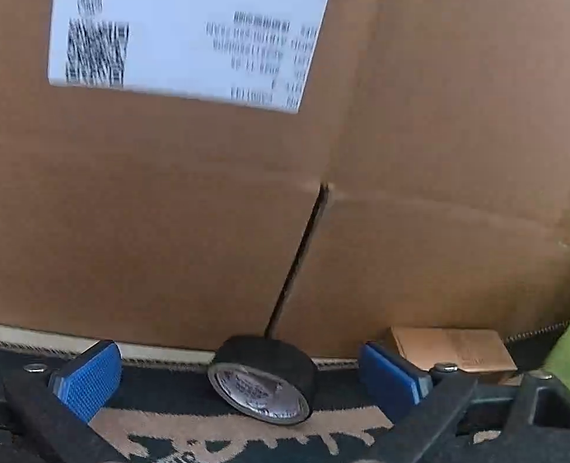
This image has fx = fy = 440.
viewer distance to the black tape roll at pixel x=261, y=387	16.9 centimeters
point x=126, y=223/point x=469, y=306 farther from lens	Point x=469, y=306
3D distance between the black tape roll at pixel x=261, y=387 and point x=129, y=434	5.6 centimeters
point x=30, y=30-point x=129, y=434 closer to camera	Point x=30, y=30
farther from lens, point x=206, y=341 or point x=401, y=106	Point x=206, y=341
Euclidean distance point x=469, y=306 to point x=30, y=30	24.4 centimeters
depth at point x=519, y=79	15.5 centimeters
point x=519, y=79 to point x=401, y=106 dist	5.9 centimeters
